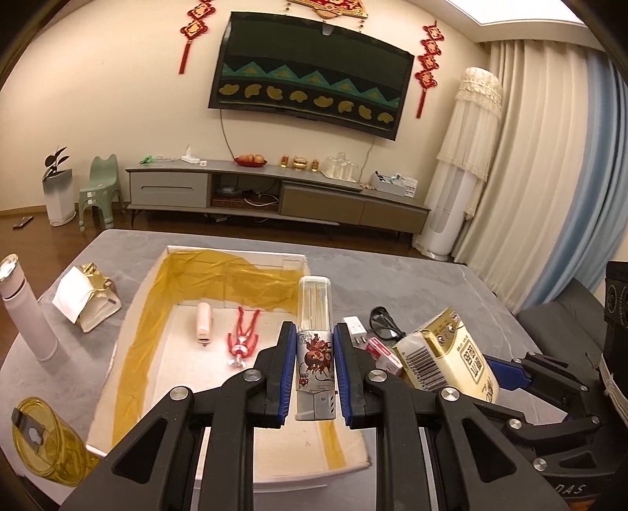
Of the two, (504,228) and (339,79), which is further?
(504,228)

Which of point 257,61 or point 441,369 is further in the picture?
point 257,61

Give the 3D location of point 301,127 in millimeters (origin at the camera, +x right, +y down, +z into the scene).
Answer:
(-91, -1035, 1594)

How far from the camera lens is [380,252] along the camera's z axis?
1.80 metres

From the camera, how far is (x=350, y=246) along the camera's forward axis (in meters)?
1.77

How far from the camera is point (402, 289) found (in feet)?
1.92

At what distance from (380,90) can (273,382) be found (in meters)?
1.97

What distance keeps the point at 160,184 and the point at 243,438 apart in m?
1.70

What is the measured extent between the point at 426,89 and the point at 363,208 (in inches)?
51.04

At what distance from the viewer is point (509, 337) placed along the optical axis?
48.5cm

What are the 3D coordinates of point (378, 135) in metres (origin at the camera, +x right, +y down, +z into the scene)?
(0.497, -1.013, 1.620)

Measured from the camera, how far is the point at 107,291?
29.9cm

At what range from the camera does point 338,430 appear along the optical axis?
0.18m

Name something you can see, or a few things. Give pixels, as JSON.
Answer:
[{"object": "dark seat", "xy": [569, 315]}, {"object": "yellow jar", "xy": [47, 440]}, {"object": "gold paper bag", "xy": [86, 295]}, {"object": "white bottle", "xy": [28, 311]}]

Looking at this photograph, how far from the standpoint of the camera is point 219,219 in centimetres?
170.9

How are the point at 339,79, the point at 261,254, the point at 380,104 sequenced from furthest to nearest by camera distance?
the point at 380,104
the point at 339,79
the point at 261,254

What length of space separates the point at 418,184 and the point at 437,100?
84.9cm

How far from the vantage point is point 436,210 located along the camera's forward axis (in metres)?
1.79
